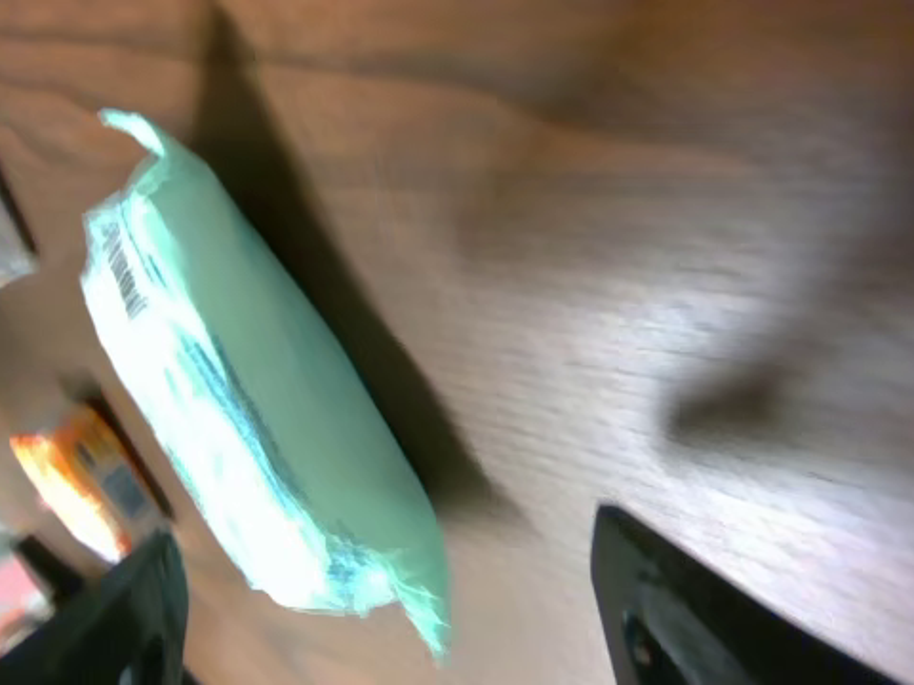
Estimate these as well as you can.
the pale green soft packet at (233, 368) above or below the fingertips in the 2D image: above
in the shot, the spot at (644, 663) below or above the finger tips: below
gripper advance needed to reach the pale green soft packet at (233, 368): 32 mm
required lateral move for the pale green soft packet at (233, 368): left
